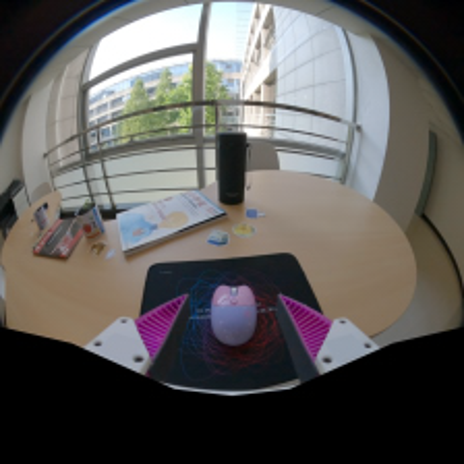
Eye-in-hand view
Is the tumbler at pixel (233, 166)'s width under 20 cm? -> yes
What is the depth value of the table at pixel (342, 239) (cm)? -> 41.9 cm
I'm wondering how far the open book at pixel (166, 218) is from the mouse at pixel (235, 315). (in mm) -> 330 mm
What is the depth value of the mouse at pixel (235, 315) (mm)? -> 220 mm
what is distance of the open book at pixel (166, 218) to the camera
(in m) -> 0.458 m
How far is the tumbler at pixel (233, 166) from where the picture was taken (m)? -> 0.472 m
